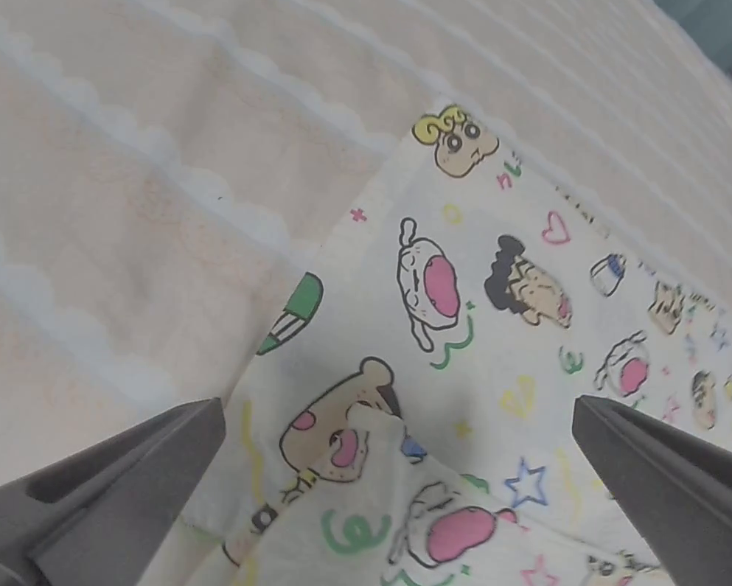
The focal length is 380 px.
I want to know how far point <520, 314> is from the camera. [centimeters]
about 19 centimeters

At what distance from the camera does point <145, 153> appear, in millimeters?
about 147 millimeters

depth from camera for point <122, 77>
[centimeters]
about 15 centimeters

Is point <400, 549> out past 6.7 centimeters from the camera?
yes

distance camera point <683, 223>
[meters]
about 0.29 meters

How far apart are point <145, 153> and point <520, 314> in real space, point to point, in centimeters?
about 19 centimeters

